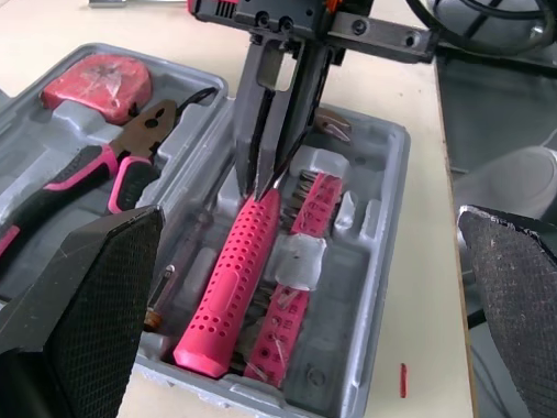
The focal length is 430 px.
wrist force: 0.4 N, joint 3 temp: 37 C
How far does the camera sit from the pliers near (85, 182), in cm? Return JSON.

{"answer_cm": 22.7}

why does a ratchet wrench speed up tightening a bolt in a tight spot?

It lets you swing the handle back without taking the socket off the bolt.

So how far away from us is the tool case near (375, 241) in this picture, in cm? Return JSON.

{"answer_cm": 21.9}

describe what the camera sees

An open grey tool case holding pliers and other pink tools, with a mechanical gripper reaching down to a pink perforated handle.

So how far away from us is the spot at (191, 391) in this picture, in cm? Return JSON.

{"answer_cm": 17.1}

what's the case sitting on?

A pale, cream-coloured tabletop.

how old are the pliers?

Can't tell from a photo.

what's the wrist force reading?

0.4 N

